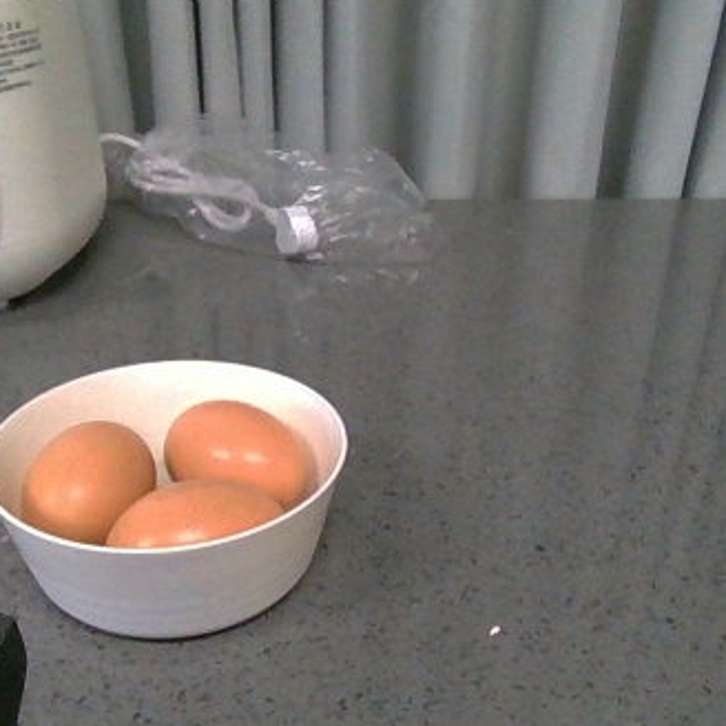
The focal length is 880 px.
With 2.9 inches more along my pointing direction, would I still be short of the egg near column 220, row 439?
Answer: yes
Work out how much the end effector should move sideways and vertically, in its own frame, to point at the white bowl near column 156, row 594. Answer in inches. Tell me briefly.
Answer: Move 1.9 inches to the left and 3.6 inches down.
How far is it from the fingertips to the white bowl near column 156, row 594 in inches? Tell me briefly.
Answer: The gap is 6.2 inches.
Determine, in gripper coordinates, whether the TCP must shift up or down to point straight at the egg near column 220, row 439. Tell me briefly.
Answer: Move the gripper down.
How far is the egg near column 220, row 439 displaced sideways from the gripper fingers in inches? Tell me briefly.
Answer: Estimate: 1.3 inches to the left.
